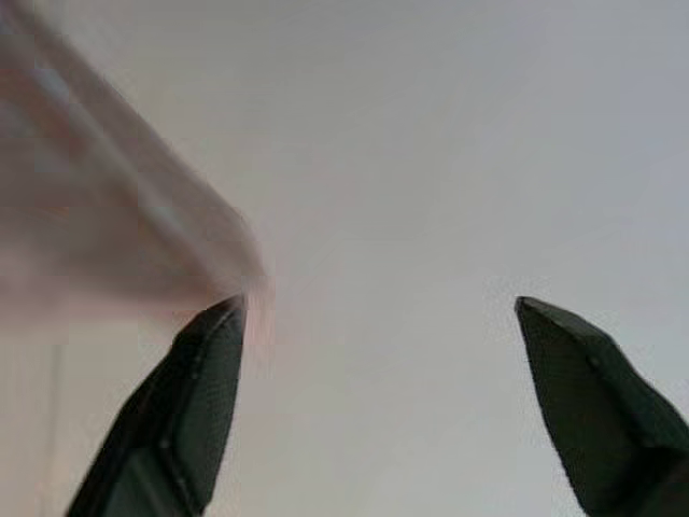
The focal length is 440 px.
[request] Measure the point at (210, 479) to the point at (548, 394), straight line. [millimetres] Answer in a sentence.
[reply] Taking depth into account, the point at (210, 479) and the point at (548, 394) are 70 millimetres apart.
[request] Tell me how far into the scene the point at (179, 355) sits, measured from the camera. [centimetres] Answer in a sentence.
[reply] The point at (179, 355) appears at a camera distance of 7.7 centimetres.
